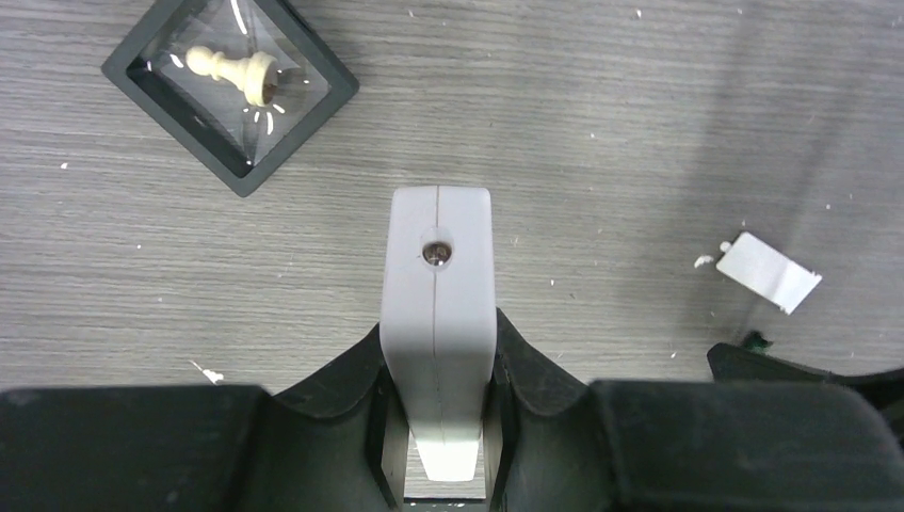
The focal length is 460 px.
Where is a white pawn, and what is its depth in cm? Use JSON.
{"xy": [246, 72], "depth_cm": 17.8}
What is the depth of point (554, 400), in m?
0.072
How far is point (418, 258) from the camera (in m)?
0.088
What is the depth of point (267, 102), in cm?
18.7
